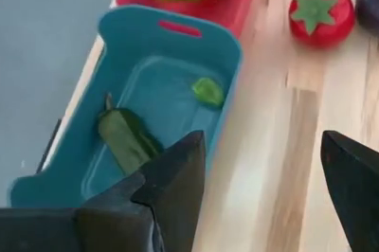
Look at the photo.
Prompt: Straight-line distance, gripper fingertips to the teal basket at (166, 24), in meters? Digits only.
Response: 0.218

